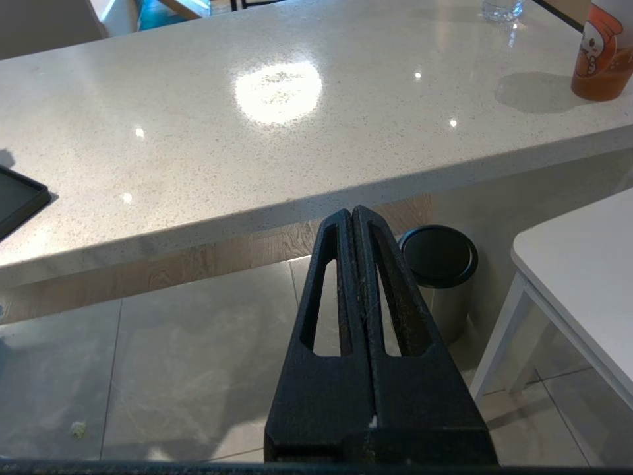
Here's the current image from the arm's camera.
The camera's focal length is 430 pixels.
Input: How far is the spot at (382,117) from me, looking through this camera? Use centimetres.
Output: Its depth is about 55.8 centimetres.
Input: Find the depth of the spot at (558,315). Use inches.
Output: Estimated at 20.0 inches.
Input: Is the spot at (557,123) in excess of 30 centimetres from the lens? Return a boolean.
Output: True
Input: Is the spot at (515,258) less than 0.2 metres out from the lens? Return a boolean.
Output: False
